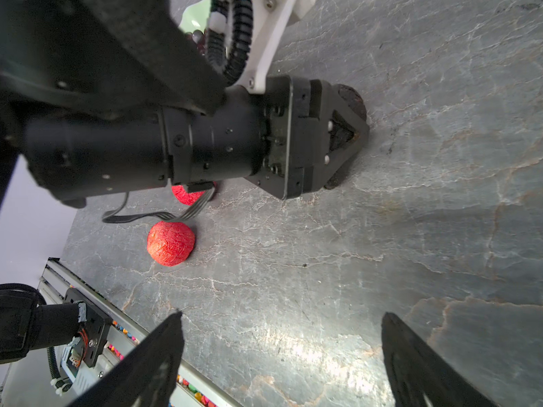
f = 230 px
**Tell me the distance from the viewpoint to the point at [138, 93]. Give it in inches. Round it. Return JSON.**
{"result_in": 3}

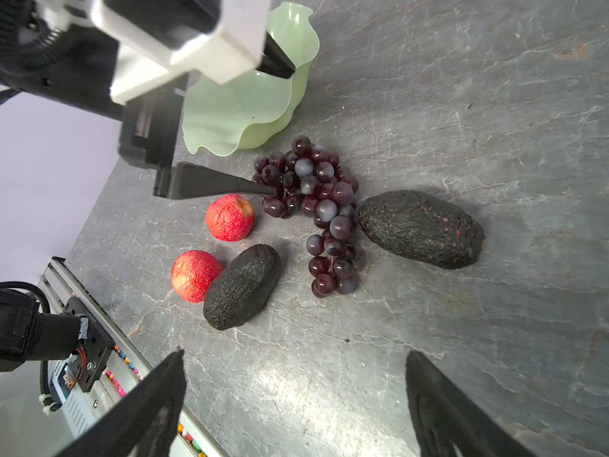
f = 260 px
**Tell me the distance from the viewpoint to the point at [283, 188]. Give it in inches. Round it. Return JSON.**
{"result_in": 10}

